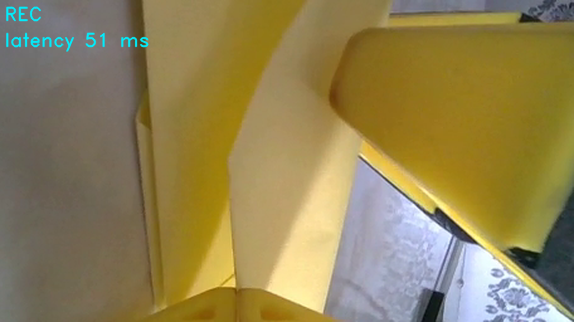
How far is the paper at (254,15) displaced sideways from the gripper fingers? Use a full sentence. The lateral shift required before the jaws line up with the paper at (254,15) is 3mm to the right.
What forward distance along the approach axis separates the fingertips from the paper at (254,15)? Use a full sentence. Measured along the approach axis, the fingertips are short of the paper at (254,15) by 27mm.
